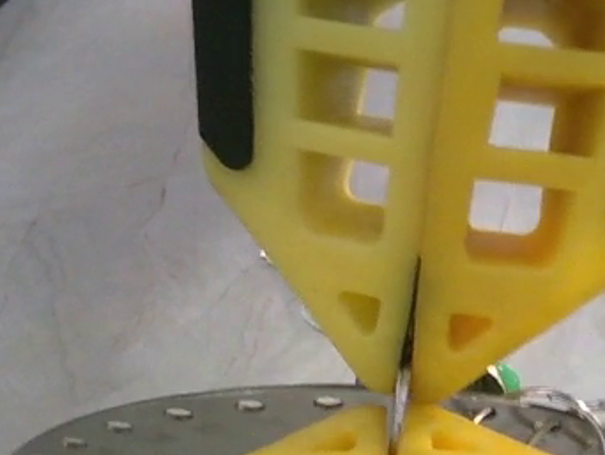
extra depth of the surface at (x=168, y=349) over the surface at (x=579, y=289) ... 7.6 inches
the surface at (x=391, y=365) distance from viewpoint ... 3.3 inches
distance between the surface at (x=213, y=289) and the surface at (x=402, y=222) ... 8.3 inches
the surface at (x=18, y=246) z-depth ... 11.8 inches
estimated 3D distance, the surface at (x=18, y=246) to the surface at (x=391, y=365) ... 9.9 inches
straight-line distance the surface at (x=329, y=4) to the surface at (x=579, y=289) ... 1.6 inches
